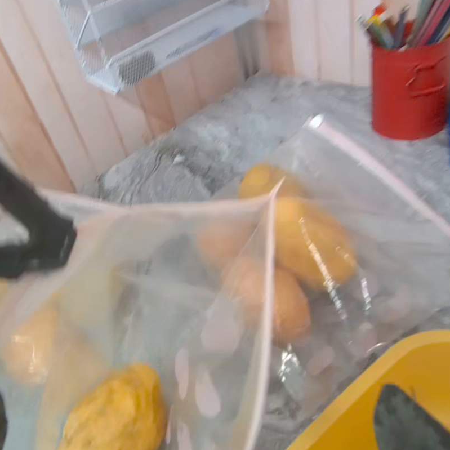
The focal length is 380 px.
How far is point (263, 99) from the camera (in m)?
0.73
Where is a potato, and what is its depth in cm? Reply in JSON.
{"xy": [313, 251], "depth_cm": 33.0}
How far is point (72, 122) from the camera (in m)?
0.69
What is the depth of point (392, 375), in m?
0.24
